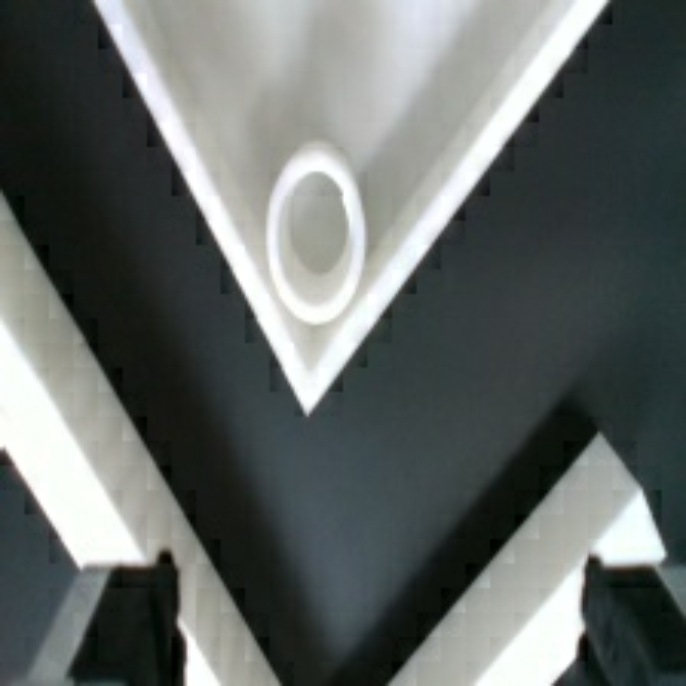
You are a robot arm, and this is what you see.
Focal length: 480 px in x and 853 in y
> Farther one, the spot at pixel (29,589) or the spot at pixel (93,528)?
The spot at pixel (29,589).
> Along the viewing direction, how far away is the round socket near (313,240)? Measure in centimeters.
18.0 cm.
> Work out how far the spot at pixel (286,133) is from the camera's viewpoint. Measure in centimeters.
17.5 cm.
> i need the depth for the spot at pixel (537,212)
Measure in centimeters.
18.4 cm.
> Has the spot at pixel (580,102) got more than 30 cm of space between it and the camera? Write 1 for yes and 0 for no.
0
